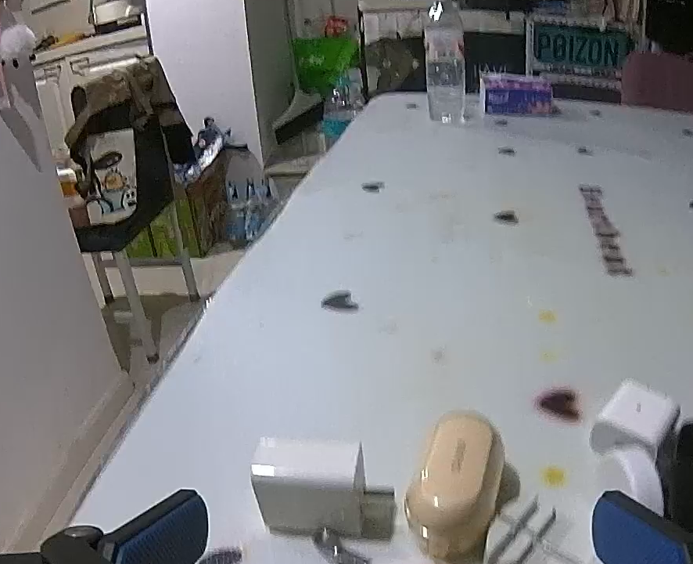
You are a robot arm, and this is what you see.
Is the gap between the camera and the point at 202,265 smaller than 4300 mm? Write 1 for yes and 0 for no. 1
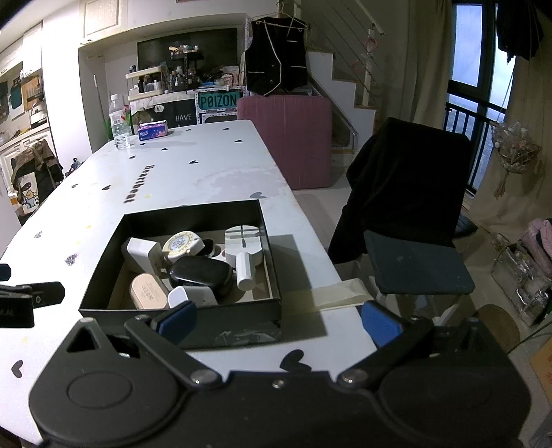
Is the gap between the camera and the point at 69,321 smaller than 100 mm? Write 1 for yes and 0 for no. 0
